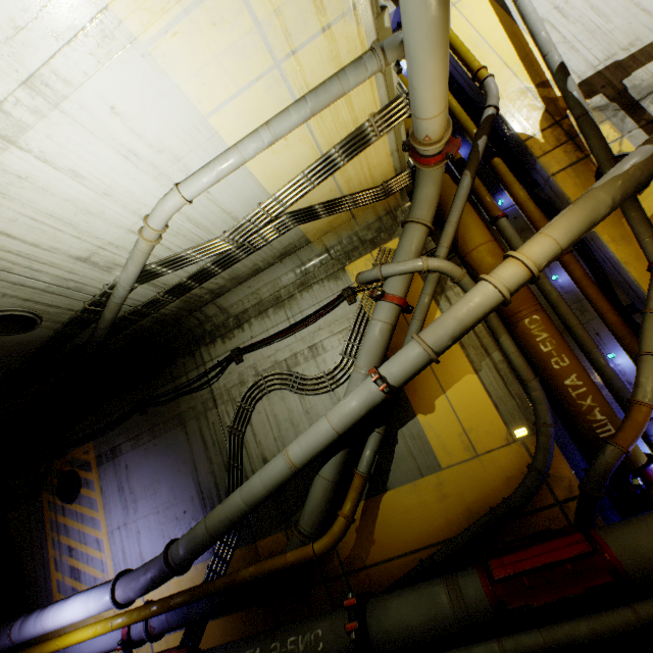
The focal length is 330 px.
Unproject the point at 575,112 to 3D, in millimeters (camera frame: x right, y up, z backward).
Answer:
(4510, 3864, -5902)

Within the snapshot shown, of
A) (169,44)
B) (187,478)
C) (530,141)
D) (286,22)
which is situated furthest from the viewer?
(187,478)

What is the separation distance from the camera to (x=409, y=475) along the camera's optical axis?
6062 mm

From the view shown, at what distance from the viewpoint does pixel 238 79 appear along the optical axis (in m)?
3.70

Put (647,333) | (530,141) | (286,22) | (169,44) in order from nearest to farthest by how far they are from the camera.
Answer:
1. (169,44)
2. (286,22)
3. (647,333)
4. (530,141)

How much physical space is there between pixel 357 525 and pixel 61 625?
6.35 m

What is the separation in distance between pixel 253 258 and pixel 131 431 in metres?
5.58

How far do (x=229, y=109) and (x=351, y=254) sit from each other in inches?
153

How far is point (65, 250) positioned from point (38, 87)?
2.40m

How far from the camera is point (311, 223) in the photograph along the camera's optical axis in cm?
661

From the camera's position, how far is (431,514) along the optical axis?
583cm

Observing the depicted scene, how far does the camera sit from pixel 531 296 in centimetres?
581

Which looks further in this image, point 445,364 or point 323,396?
point 323,396

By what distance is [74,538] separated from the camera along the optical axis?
8.30 m

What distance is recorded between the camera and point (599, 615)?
3693 millimetres

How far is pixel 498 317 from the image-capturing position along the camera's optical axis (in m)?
5.89

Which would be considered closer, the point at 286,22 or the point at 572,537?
the point at 286,22

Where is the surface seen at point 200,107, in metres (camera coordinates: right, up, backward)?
(-1.47, 2.56, -3.81)

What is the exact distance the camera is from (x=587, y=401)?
5.19 meters

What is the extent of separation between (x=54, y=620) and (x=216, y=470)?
4.08 meters

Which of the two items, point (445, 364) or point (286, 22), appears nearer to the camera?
point (286, 22)

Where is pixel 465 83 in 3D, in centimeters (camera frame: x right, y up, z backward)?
(317, 554, -743)

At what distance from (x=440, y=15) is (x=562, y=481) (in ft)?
21.7
